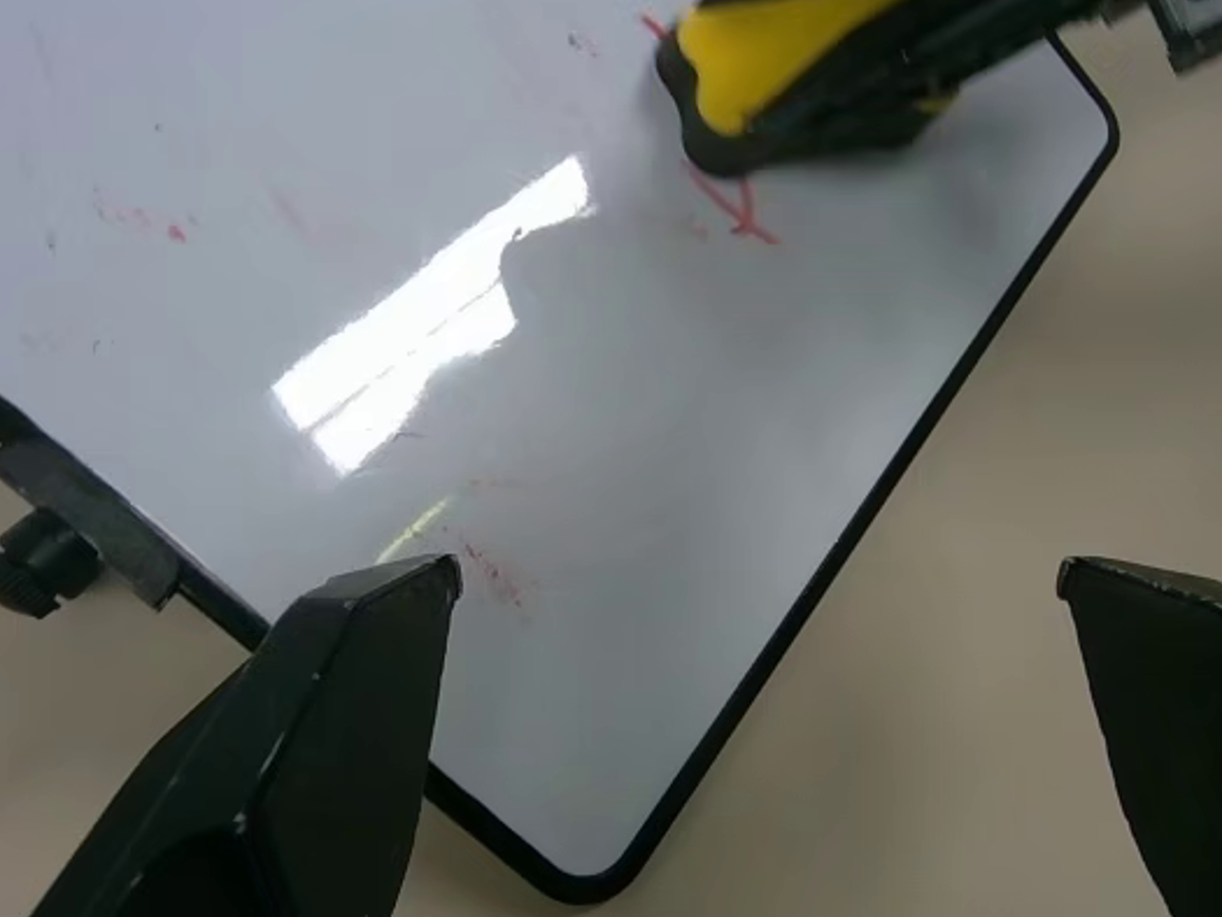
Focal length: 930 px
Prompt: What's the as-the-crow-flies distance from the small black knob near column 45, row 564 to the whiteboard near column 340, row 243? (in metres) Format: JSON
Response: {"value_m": 0.07}

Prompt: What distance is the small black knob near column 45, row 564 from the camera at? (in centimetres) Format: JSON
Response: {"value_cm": 14}

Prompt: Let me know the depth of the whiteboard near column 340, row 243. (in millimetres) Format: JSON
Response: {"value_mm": 169}

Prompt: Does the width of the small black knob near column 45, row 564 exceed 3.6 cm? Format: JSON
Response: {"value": false}

